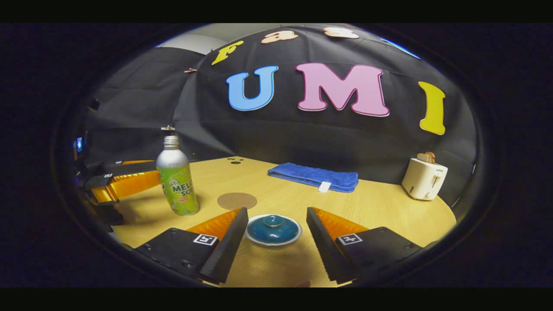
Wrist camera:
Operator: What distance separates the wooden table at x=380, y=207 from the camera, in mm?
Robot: 262 mm
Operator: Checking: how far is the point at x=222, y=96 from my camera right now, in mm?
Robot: 639 mm
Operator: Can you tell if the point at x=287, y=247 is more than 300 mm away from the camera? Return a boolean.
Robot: false
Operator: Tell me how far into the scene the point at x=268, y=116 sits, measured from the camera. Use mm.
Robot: 594 mm
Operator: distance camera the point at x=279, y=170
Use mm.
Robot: 554 mm
